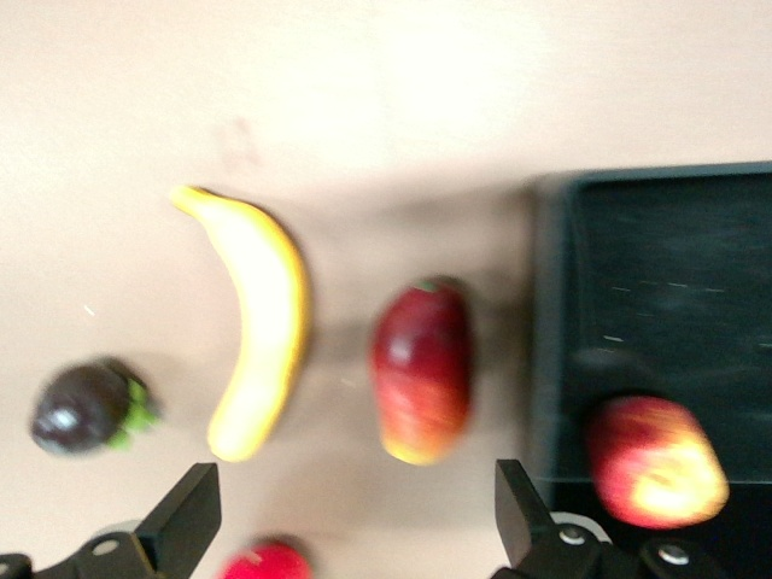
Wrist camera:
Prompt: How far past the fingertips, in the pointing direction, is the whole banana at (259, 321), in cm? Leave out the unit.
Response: 13.3

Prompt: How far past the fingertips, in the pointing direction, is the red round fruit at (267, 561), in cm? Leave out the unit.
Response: 17.4

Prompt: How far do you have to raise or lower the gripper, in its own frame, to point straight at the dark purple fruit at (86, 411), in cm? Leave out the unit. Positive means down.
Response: 2.6

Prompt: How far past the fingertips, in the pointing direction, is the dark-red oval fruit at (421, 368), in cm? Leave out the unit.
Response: 9.7

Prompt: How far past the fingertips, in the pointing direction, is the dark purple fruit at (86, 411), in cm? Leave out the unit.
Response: 13.6

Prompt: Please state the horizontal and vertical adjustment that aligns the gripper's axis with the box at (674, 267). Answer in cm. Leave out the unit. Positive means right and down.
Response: [18.5, -6.8]

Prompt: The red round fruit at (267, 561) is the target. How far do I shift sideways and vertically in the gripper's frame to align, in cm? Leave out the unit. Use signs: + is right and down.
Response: [-8.3, 15.6]

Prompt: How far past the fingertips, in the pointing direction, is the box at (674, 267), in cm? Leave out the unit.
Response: 12.7

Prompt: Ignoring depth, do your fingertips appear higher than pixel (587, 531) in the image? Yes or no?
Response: Yes

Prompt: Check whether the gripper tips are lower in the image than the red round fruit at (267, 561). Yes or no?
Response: No

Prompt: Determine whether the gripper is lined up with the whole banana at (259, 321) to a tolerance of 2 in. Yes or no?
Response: No

